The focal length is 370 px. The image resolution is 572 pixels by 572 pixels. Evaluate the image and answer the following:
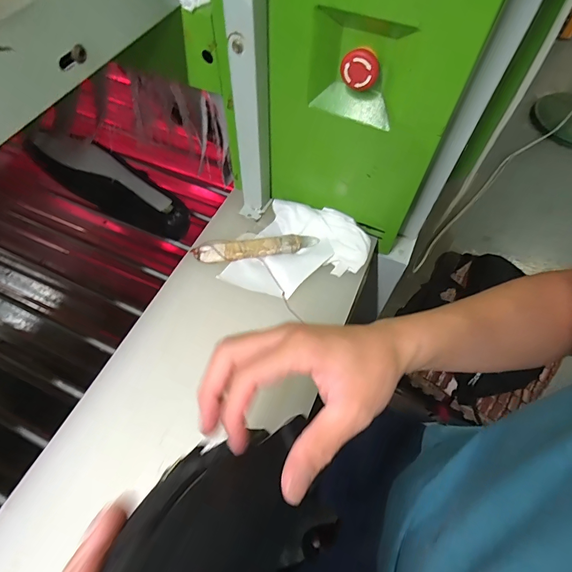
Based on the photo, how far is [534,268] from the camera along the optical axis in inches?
56.64

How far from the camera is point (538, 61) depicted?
41.7 centimetres

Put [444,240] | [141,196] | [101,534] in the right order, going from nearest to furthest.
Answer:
[101,534]
[141,196]
[444,240]

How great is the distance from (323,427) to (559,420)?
162mm

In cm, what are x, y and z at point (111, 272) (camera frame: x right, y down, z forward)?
(-38.6, -2.9, 81.7)

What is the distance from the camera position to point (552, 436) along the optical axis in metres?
0.247

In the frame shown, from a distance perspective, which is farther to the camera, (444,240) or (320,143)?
(444,240)

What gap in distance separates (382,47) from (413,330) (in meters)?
0.277

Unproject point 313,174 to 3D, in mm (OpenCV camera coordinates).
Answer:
(37, -148, 489)

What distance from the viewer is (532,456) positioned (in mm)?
253

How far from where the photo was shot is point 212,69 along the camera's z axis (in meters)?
0.427

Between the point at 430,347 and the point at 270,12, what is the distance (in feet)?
1.094

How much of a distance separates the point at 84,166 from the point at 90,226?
32.2 cm

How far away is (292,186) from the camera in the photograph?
0.517 m

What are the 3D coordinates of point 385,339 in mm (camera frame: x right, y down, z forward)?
(78, 41, 287)

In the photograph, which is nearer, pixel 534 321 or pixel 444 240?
pixel 534 321

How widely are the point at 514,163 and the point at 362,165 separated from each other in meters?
1.759

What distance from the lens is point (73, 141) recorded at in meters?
0.580

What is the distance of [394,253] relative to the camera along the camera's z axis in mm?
565

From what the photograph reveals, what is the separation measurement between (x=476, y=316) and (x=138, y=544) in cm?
29.8

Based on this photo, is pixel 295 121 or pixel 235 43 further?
pixel 295 121

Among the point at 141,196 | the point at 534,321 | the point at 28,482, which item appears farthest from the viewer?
the point at 141,196

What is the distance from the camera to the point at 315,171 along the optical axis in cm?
48.5
